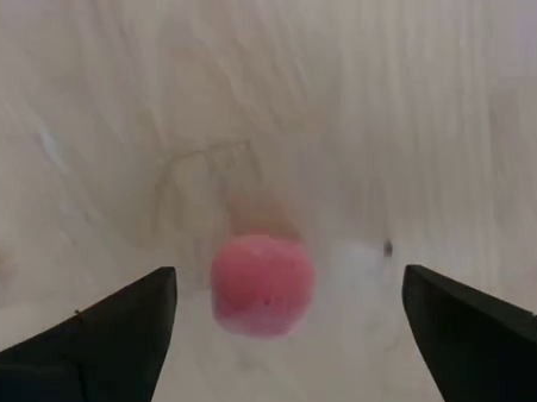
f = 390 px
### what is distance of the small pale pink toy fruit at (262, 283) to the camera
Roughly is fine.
Its depth is about 11 cm.

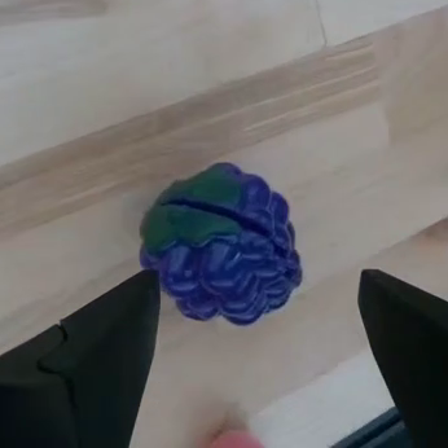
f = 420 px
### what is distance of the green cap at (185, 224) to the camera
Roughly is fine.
Its depth is about 12 cm.

